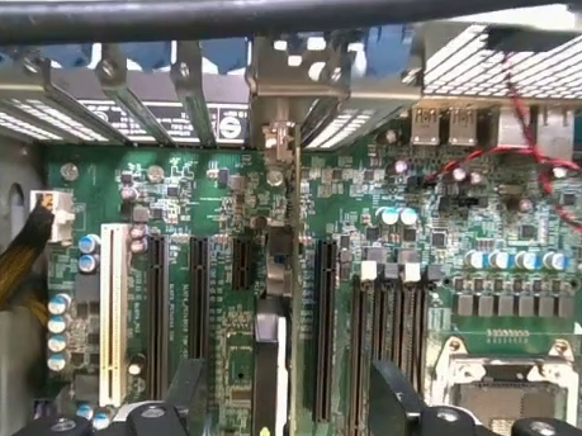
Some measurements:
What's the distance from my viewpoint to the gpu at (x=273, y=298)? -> 18.4 centimetres
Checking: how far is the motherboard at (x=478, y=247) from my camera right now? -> 25.8 centimetres
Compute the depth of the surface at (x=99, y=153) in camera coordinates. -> 23.8 centimetres
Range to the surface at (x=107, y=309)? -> 22.8 centimetres
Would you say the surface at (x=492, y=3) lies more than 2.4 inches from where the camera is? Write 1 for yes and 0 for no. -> 1
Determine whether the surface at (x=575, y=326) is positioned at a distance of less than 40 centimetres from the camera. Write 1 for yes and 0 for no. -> 1
